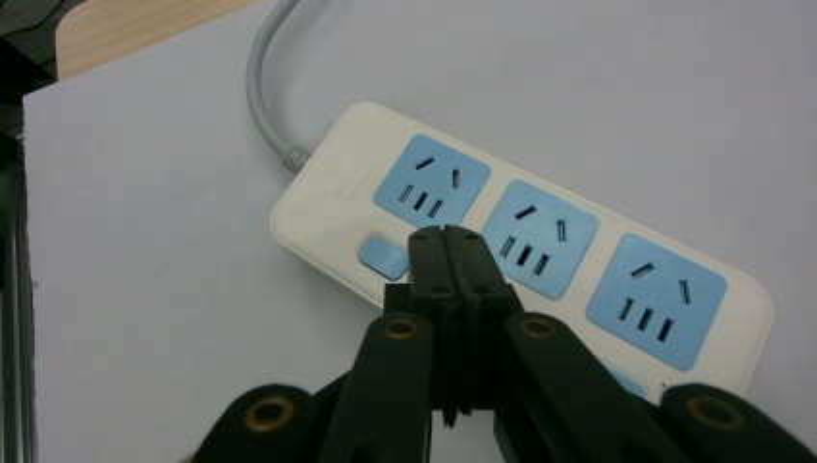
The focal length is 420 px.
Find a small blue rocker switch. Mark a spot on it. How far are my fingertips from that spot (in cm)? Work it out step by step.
Where the fingertips would meet: pixel (444, 259), depth ≈ 11.4 cm
Small blue rocker switch: pixel (384, 257), depth ≈ 15.1 cm
Ahead = object depth − fingertip depth = 15.1 − 11.4 = 3.7 cm
Right of the fingertips ≈ -1.8 cm
Down from the fingertips ≈ 0.2 cm
Distance = √(ahead² + right² + down²) = √(3.7² + (-1.8)² + 0.2²) = 4.1 cm
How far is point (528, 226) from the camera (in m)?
0.146
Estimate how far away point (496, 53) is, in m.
0.211
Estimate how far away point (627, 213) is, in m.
0.174
